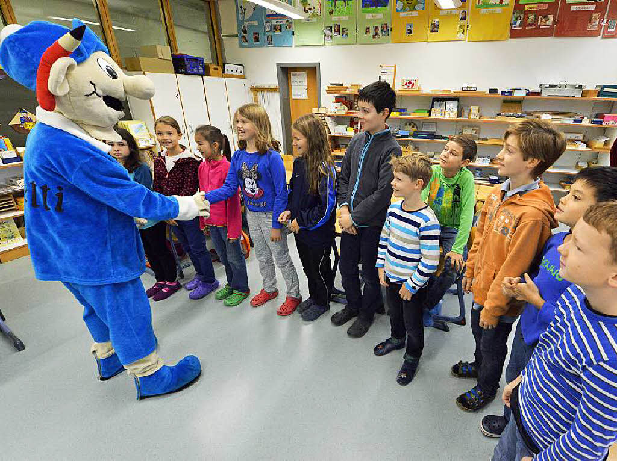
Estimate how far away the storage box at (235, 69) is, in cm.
532.4
